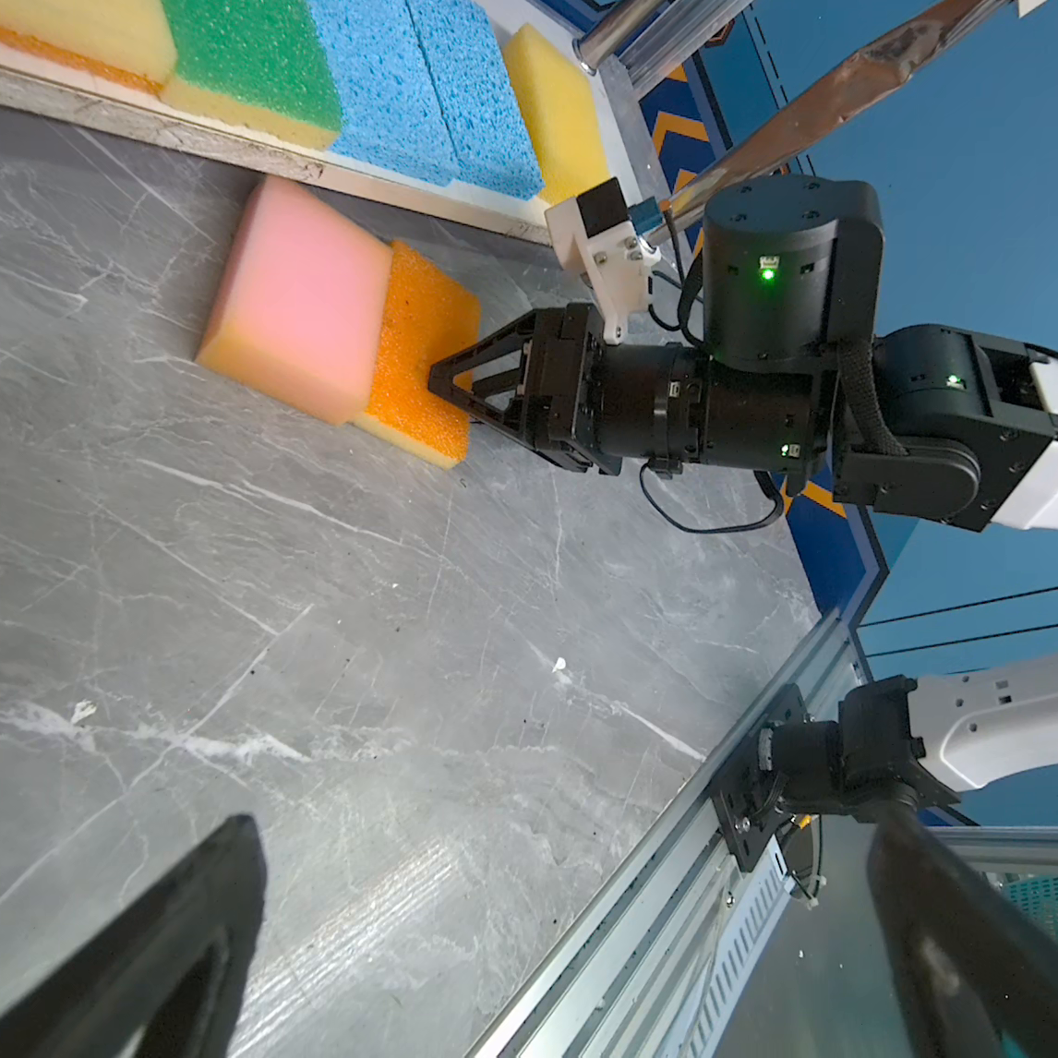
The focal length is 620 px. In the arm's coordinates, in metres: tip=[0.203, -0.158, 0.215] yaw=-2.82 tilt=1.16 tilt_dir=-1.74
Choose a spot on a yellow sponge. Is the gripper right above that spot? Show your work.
Yellow sponge: at (71, 6)
Going straight down, the gripper lands at: (134, 848)
Error right in the image ≈ -0.104 m
Error up in the image ≈ 0.223 m
Image right, in the arm's axes = (cos(yaw), sin(yaw)) = (cos(-2.82), sin(-2.82)) = (-0.949, -0.316)
Image up, in the arm's axes = (-sin(yaw), cos(yaw)) = (0.316, -0.949)
Move = error right · image right + error up · image up = -0.104 · (-0.949, -0.316) + 0.223 · (0.316, -0.949) = (0.169, -0.179) m
Goal = tip + move = (0.203, -0.158) + (0.169, -0.179) = (0.372, -0.337) m
Length of the move = √(0.169² + (-0.179)²) = 0.246 m
Lined up (within 0.02 m)? 0.246 ≥ 0.02, so no
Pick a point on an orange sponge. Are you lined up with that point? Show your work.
Orange sponge: at (428, 317)
Going straight down, the gripper lands at: (134, 848)
Error right in the image ≈ 0.077 m
Error up in the image ≈ 0.262 m
Image right, in the arm's axes = (cos(yaw), sin(yaw)) = (cos(-2.82), sin(-2.82)) = (-0.949, -0.316)
Image up, in the arm's axes = (-sin(yaw), cos(yaw)) = (0.316, -0.949)
Move = error right · image right + error up · image up = 0.077 · (-0.949, -0.316) + 0.262 · (0.316, -0.949) = (0.010, -0.273) m
Goal = tip + move = (0.203, -0.158) + (0.010, -0.273) = (0.213, -0.431) m
Length of the move = √(0.010² + (-0.273)²) = 0.273 m
Lined up (within 0.02 m)? 0.273 ≥ 0.02, so no
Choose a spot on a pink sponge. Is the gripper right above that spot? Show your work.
Pink sponge: at (293, 329)
Going straight down, the gripper lands at: (134, 848)
Error right in the image ≈ 0.001 m
Error up in the image ≈ 0.200 m
Image right, in the arm's axes = (cos(yaw), sin(yaw)) = (cos(-2.82), sin(-2.82)) = (-0.949, -0.316)
Image up, in the arm's axes = (-sin(yaw), cos(yaw)) = (0.316, -0.949)
Move = error right · image right + error up · image up = 0.001 · (-0.949, -0.316) + 0.200 · (0.316, -0.949) = (0.062, -0.190) m
Goal = tip + move = (0.203, -0.158) + (0.062, -0.190) = (0.265, -0.348) m
Length of the move = √(0.062² + (-0.190)²) = 0.200 m
Lined up (within 0.02 m)? 0.200 ≥ 0.02, so no
